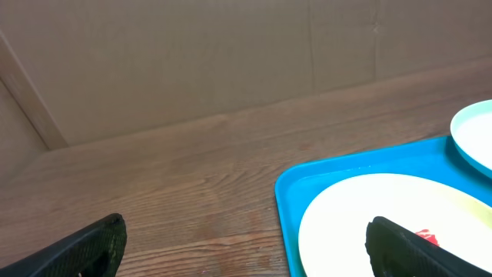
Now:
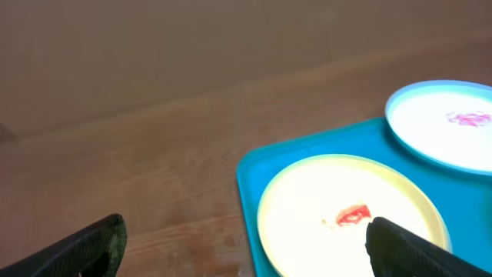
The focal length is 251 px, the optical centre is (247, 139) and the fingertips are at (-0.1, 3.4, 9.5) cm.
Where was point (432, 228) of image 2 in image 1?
out of view
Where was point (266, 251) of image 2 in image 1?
[308, 276]
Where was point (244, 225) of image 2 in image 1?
[282, 245]
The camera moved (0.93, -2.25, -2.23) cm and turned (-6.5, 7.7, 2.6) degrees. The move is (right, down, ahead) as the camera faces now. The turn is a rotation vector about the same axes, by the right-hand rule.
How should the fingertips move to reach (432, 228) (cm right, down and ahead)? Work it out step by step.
Same point in image 1: out of view, so can't triangulate
Estimated depth ≈ 25.1 cm
Right of the camera ≈ 18.8 cm
Down from the camera ≈ 9.0 cm
Offset = (right, down, depth) - fingertips = (18.8, 9.0, 25.1) - (-0.1, 3.4, 9.5) = (18.9, 5.6, 15.6) cm
Between the fingers? no
